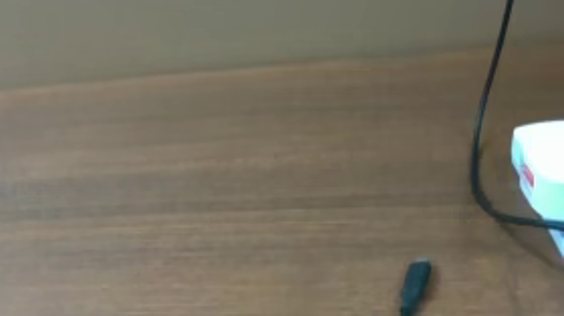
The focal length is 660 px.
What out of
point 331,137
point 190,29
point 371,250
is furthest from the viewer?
point 190,29

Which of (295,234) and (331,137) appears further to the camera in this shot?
(331,137)

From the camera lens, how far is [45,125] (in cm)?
57.3

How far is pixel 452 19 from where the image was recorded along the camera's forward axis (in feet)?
1.927

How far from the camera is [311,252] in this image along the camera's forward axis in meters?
0.380

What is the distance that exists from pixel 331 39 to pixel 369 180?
21.2 cm

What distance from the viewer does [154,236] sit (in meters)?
0.413

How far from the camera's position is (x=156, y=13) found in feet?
1.981

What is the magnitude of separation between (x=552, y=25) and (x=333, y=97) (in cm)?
21.4

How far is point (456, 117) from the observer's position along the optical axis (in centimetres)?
49.0

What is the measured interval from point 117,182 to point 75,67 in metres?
0.216

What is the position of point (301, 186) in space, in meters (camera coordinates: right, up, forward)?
(0.013, -0.019, 0.440)

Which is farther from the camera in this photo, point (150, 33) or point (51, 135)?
point (150, 33)

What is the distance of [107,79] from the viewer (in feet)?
2.097

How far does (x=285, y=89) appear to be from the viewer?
56.9 centimetres

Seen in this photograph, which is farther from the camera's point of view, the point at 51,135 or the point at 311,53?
the point at 311,53

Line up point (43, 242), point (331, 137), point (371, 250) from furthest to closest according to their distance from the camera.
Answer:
point (331, 137) > point (43, 242) > point (371, 250)

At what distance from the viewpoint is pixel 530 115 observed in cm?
47.9

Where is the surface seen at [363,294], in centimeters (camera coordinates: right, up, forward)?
(4.3, -7.1, 34.6)

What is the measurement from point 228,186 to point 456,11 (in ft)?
0.910

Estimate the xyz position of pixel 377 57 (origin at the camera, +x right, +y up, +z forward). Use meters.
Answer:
(0.089, 0.094, 0.607)

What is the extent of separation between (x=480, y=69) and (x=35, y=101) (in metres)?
0.410

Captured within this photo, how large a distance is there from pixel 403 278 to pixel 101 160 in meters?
0.263
